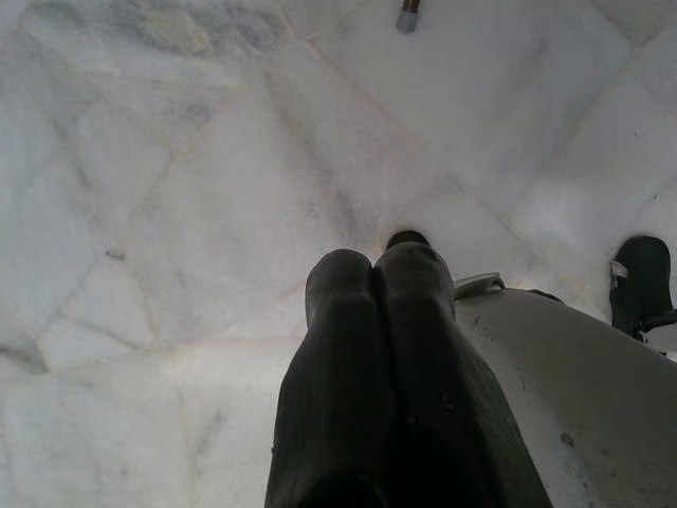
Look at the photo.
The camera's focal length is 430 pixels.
Q: Could you estimate how far the point at [97, 445] is from the camera in cm? Round it.
A: It's 71 cm away.
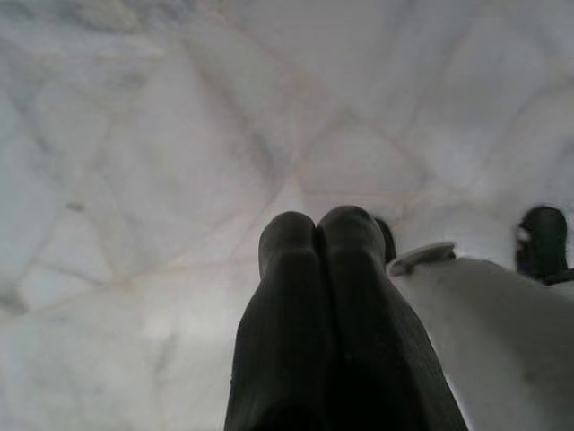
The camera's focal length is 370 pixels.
Q: Could you estimate how far the point at [198, 191] is from the camera in cm? Round it.
A: It's 65 cm away.
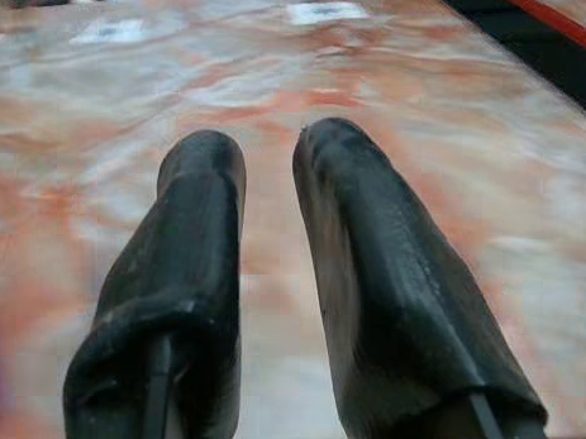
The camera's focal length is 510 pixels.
Q: Could you estimate how far the point at [561, 330] is from the camera in cm? Round it.
A: It's 24 cm away.
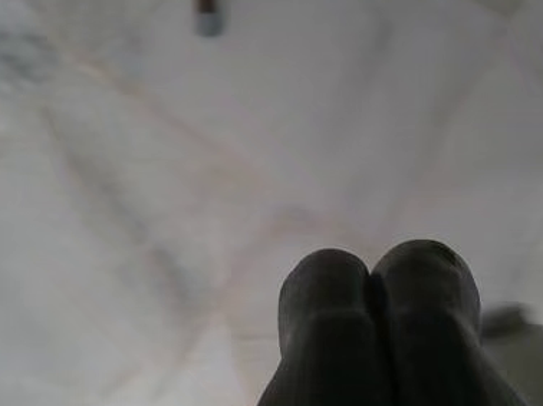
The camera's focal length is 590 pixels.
Q: Could you estimate how far the point at [361, 131] is from the camera in cm? Round it.
A: It's 63 cm away.
